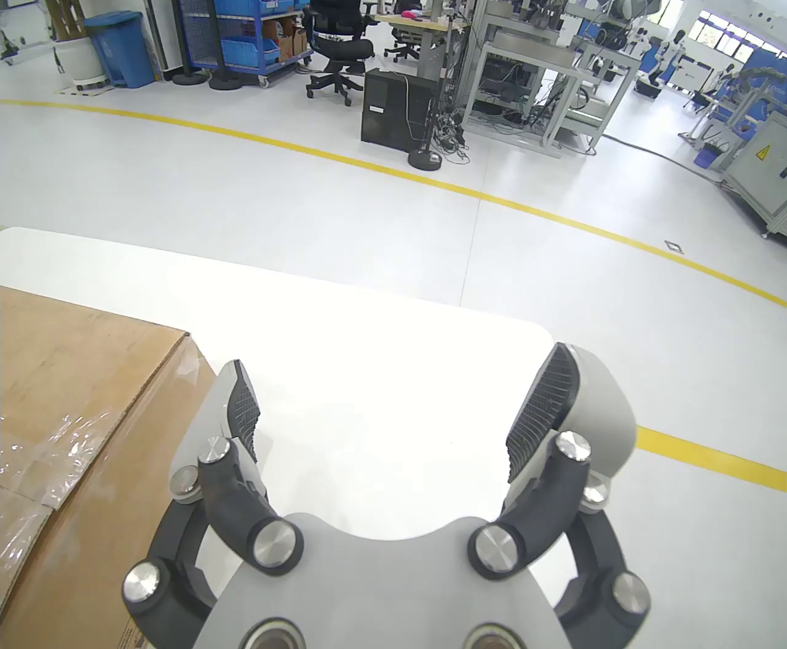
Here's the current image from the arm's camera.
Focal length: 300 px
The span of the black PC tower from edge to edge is 47.3 centimetres.
